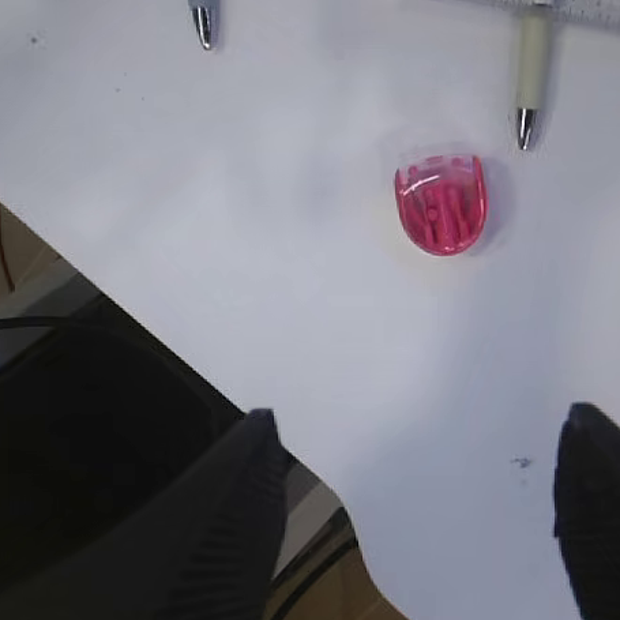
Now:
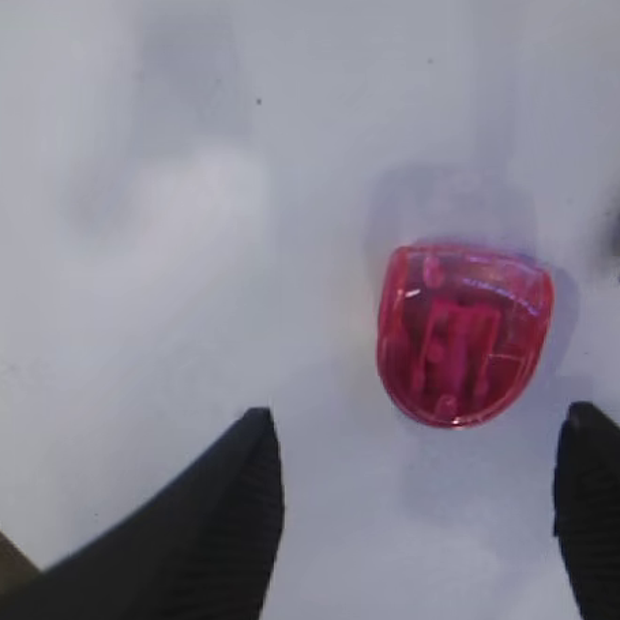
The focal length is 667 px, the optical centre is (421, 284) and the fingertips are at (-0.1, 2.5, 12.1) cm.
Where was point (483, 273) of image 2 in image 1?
[440, 166]
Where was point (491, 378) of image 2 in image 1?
[466, 219]
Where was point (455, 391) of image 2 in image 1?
[450, 233]
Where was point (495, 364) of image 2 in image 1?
[465, 210]
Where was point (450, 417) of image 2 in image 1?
[452, 248]
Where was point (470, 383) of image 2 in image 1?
[456, 226]
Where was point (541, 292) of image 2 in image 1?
[476, 165]
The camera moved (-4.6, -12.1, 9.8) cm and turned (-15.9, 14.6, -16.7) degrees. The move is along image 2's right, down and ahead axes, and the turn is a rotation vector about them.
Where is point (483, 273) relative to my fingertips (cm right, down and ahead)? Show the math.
Match in image 1: (440, 166)
Lens distortion: small
With the camera's turn undone = (440, 166) rotated by (15.9, -14.6, 16.7) degrees = (329, -57)
Shift in y = -57 - 273 = -330 px
Pixels from centre = -57 - 284 = -341 px
Depth = (focal length * move down - pixels from centre * move ahead) / shift = (667 * (-12.1) - (-341) * 9.8) / (-330) = (-8070.7 - (-3341.8)) / (-330) = -4728.9 / (-330) = 14.3 cm
Right of the camera = (x - centre x) * depth / focal length = (483 - 421) * 14.3 / 667 = 1.3 cm
Down from the camera = (y - centre y) * depth / focal length = (273 - 284) * 14.3 / 667 = -0.2 cm
From the fingertips = (right, down, depth) - fingertips = (1.3, -0.2, 14.3) - (-0.1, 2.5, 12.1) = (1.4, -2.7, 2.2) cm
Between the fingers? no
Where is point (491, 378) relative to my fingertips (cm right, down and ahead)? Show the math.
Match in image 1: (466, 219)
Lens distortion: small
With the camera's turn undone = (466, 219) rotated by (15.9, -14.6, 16.7) degrees = (340, 13)
Shift in y = 13 - 378 = -365 px
Pixels from centre = 13 - 284 = -271 px
Depth = (focal length * move down - pixels from centre * move ahead) / shift = (667 * (-12.1) - (-271) * 9.8) / (-365) = (-8070.7 - (-2655.8)) / (-365) = -5414.9 / (-365) = 14.8 cm
Right of the camera = (x - centre x) * depth / focal length = (491 - 421) * 14.8 / 667 = 1.6 cm
Down from the camera = (y - centre y) * depth / focal length = (378 - 284) * 14.8 / 667 = 2.1 cm
From the fingertips = (right, down, depth) - fingertips = (1.6, 2.1, 14.8) - (-0.1, 2.5, 12.1) = (1.7, -0.4, 2.7) cm
Between the fingers? no
